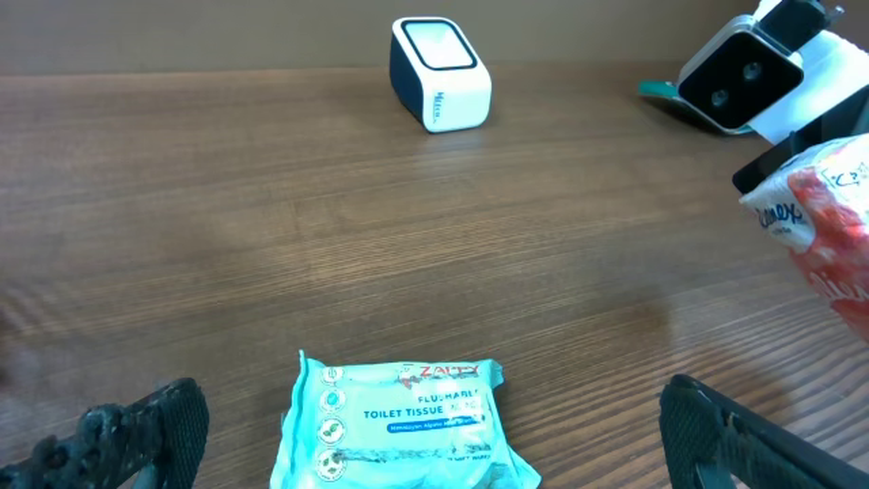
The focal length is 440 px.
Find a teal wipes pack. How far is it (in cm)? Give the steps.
Position in the image: (394, 427)
Edge pixels: (284, 420), (498, 420)
Size in the image = 498 - 284 = 214 px
Real size ≈ 10.8 cm
Depth = focal length × real size / size in the image = 440 × 10.8 / 214 = 22.2 cm
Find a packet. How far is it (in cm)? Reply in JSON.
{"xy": [807, 203], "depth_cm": 13.1}
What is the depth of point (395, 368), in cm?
23.8
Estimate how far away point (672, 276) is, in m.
0.376
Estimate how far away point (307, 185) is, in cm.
40.0
